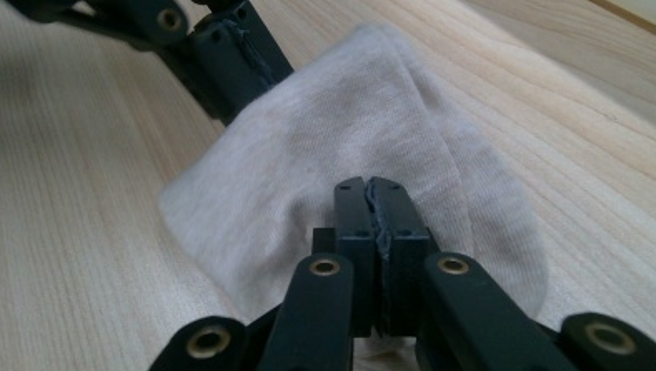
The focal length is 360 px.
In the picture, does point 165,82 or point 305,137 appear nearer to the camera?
point 305,137

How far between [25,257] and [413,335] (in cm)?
14.3

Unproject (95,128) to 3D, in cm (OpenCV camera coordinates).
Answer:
(-10.3, -2.5, 16.1)

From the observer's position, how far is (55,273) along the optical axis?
0.130 metres

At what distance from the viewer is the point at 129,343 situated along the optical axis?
11.5 cm

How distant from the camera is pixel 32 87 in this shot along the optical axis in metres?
0.181

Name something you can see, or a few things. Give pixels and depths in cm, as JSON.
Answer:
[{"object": "cloth", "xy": [333, 133], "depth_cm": 8.9}]

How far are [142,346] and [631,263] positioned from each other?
15.2 cm

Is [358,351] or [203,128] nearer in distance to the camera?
[358,351]

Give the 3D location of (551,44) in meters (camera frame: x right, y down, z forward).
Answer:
(0.096, -0.061, 0.151)

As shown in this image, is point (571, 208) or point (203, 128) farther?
point (203, 128)

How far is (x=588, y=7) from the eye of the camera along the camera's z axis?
6.22 inches

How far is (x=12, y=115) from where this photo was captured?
0.565 ft

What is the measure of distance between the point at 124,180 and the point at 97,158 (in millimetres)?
19

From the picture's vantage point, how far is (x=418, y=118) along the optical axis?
0.294ft

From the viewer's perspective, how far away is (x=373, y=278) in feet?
0.241

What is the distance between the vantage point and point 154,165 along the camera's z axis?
14.7 centimetres

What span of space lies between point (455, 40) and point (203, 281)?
0.468ft
